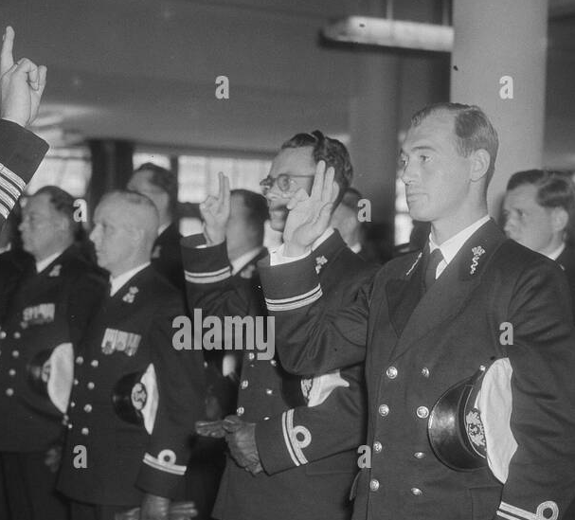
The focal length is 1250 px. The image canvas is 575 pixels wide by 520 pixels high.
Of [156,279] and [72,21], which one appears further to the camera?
[72,21]

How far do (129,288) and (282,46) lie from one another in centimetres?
711

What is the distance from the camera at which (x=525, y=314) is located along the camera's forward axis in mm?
2210

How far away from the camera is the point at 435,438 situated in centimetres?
221

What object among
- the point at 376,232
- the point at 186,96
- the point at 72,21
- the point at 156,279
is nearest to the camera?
the point at 156,279

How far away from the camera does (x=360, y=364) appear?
2.66 meters

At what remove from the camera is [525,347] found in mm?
2197

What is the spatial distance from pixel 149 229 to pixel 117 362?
1.26 ft

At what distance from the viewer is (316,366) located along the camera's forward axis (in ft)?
8.12

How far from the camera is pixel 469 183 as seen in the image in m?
2.34

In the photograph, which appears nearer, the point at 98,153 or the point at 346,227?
the point at 346,227

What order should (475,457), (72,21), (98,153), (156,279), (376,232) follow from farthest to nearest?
(98,153) → (72,21) → (376,232) → (156,279) → (475,457)

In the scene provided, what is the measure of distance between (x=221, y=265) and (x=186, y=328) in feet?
1.53

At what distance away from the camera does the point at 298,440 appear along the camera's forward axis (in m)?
2.68

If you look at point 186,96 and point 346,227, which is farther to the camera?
point 186,96

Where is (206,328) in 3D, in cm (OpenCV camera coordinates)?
(-19, 16, 294)

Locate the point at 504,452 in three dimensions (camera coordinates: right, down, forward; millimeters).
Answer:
(384, 341, 2223)

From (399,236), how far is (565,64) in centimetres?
824

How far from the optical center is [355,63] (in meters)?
10.3

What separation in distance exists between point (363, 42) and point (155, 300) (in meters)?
4.40

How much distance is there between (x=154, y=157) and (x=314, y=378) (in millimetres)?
13514

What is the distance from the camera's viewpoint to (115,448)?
137 inches

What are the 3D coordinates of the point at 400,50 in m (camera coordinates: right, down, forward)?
(0.72, -1.34, 8.30)
